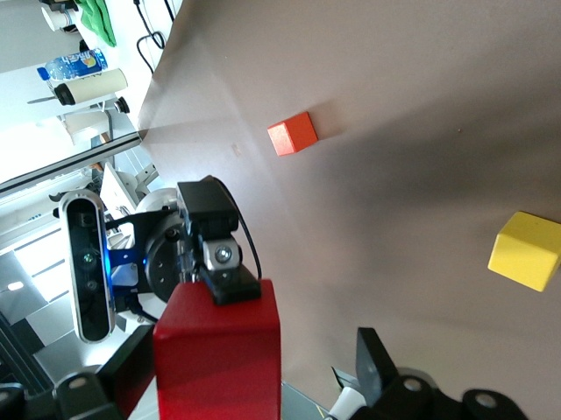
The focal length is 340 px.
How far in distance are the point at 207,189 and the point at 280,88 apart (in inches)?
14.32

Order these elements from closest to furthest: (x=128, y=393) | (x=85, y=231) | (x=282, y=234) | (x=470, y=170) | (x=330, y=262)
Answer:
(x=128, y=393) → (x=85, y=231) → (x=470, y=170) → (x=330, y=262) → (x=282, y=234)

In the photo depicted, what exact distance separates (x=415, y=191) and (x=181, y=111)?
656 millimetres

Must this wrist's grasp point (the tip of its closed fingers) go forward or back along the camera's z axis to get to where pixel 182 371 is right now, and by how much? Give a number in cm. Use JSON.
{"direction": "back", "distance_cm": 2.8}

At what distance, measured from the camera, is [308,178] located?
0.598 m

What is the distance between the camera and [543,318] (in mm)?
382

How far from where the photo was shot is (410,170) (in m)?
0.424

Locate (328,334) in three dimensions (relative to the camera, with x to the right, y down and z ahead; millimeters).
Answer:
(113, 306, 839)

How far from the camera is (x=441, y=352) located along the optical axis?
54.1cm

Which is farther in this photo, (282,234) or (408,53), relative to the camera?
(282,234)

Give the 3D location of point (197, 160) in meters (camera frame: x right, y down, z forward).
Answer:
(-0.238, -0.142, 0.949)

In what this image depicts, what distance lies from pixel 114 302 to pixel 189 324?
0.635 feet

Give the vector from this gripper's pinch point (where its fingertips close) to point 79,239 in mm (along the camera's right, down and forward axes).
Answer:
(-145, -38, 94)

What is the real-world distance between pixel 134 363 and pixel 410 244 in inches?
16.92

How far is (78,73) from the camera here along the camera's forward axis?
108.6cm

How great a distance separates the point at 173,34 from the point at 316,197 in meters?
0.473

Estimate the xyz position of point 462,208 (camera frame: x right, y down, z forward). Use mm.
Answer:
(210, -3, 394)

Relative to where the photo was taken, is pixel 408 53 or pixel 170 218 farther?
pixel 408 53

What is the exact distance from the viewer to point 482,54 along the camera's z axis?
30.5cm

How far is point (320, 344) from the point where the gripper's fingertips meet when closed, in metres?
0.804

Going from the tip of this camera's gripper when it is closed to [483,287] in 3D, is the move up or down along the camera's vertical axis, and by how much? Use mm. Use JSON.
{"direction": "down", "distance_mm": 36}

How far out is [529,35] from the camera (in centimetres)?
27.5

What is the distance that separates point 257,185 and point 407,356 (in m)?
0.452

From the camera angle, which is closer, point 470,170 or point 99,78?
point 470,170

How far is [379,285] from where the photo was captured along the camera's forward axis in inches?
23.02

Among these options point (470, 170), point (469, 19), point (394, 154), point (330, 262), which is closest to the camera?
point (469, 19)

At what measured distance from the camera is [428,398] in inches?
3.88
